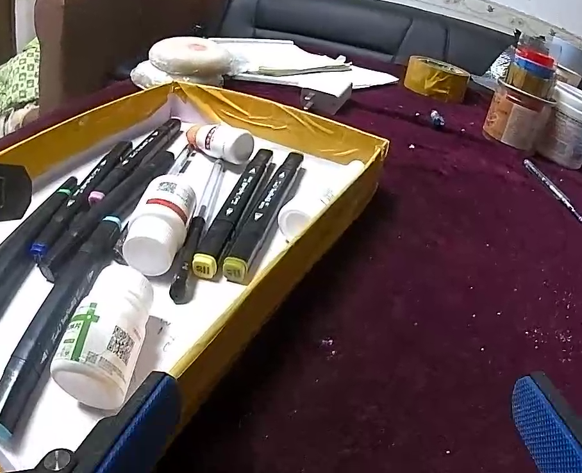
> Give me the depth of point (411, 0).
Estimated at 145.5 cm.
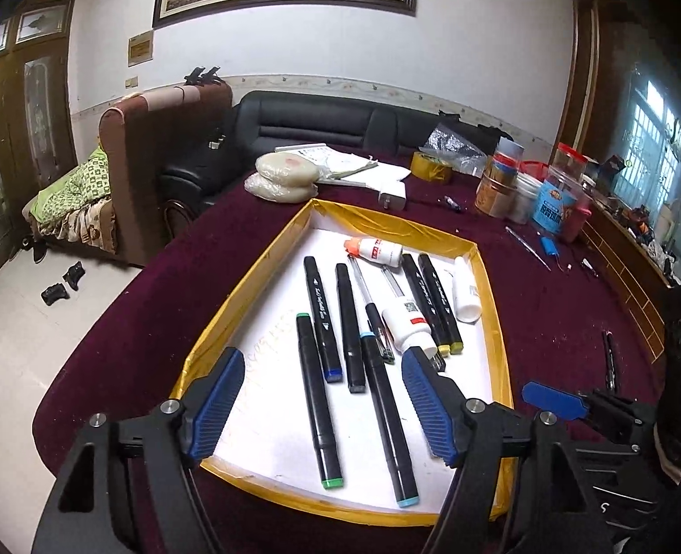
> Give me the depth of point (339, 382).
Estimated at 20.0 cm.
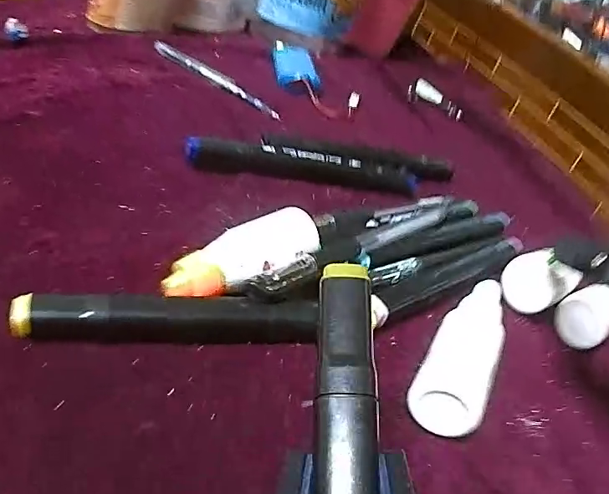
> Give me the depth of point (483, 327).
Estimated at 22.5 cm.
